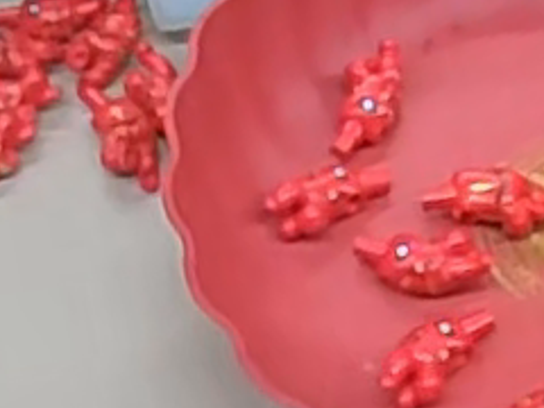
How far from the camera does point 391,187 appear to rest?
1.428 ft

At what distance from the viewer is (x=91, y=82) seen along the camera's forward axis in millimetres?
478

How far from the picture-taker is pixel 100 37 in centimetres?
48.0

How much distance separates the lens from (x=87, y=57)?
0.477 metres

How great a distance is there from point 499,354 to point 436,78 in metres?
0.111

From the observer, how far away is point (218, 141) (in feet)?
1.374

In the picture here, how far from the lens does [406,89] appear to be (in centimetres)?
46.2

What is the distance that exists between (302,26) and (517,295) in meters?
0.117

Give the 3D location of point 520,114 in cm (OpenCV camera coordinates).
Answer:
(8.3, -3.0, 45.3)

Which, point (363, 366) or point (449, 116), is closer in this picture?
point (363, 366)

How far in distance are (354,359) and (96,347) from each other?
8.0 centimetres

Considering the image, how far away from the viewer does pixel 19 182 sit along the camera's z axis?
45.7cm

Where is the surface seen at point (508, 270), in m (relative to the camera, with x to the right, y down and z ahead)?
(0.072, 0.020, 0.412)

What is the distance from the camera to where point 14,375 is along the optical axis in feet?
1.350

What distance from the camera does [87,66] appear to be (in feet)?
1.566

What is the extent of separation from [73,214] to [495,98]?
5.72 inches

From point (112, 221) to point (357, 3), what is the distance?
0.361ft

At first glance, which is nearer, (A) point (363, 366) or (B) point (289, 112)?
(A) point (363, 366)

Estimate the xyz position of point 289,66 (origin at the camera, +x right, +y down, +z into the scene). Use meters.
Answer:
(0.006, -0.045, 0.450)

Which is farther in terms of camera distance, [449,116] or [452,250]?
[449,116]

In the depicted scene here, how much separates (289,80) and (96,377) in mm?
117
